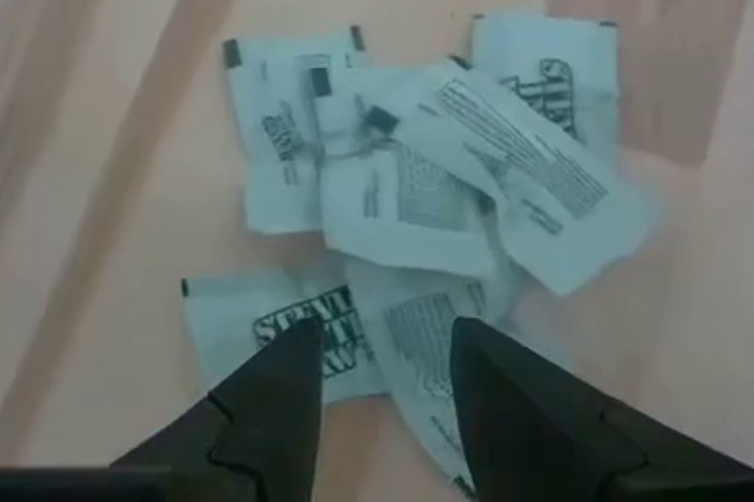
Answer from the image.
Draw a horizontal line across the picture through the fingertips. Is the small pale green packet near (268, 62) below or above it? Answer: above
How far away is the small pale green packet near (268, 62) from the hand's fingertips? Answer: approximately 80 millimeters
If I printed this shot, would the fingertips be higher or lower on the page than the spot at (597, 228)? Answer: lower
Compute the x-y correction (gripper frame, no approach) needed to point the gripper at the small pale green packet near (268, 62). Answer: 26 millimeters left; 40 millimeters up
